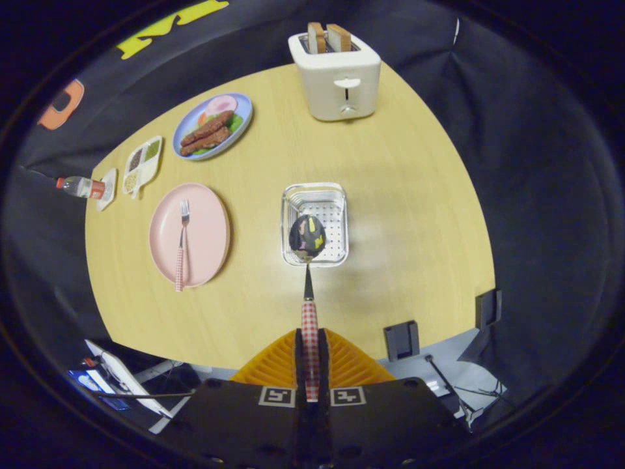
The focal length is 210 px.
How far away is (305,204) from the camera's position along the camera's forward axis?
0.996 ft

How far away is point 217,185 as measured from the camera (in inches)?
14.35

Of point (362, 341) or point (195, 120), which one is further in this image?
point (195, 120)

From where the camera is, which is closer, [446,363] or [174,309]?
[174,309]

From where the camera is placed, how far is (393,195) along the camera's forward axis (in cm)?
32.1

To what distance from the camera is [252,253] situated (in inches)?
13.34

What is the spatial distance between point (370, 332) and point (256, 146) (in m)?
0.43

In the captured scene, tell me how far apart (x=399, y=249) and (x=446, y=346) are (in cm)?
117.3

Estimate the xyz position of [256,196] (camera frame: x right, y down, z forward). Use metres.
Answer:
(-0.097, -0.076, 0.351)

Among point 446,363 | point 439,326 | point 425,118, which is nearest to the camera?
point 439,326

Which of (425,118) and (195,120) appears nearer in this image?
(425,118)

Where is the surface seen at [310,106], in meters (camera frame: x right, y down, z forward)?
(-0.005, -0.261, 0.306)

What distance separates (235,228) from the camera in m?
0.35

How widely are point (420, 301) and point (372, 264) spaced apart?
0.354 ft

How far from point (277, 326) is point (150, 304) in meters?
0.33

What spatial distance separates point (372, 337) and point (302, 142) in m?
0.41

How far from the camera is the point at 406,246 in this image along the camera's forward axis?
305mm

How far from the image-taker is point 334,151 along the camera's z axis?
1.131ft

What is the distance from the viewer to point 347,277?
1.017 feet

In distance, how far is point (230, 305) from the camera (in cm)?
33.2

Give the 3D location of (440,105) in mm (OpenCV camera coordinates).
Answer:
(523, -620, 575)

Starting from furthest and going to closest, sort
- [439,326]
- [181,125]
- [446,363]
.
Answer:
[446,363] → [181,125] → [439,326]

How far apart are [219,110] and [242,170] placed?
8.30 inches
